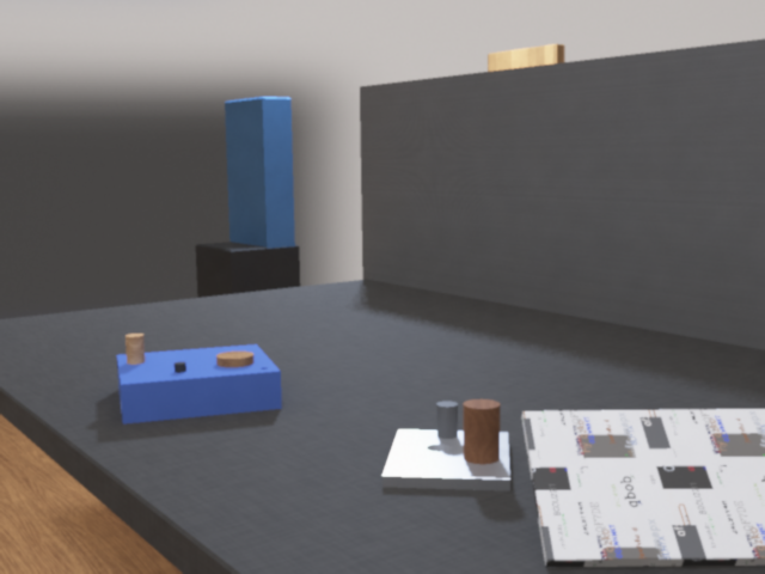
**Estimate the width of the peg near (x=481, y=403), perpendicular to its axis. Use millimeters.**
26

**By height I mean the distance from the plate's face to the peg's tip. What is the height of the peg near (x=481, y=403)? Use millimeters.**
40

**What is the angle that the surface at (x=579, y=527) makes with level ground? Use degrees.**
30

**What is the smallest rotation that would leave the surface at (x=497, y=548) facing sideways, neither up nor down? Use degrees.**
90

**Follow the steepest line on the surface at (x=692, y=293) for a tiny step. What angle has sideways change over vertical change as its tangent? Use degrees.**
0

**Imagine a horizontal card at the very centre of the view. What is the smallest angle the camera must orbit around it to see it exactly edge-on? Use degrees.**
8

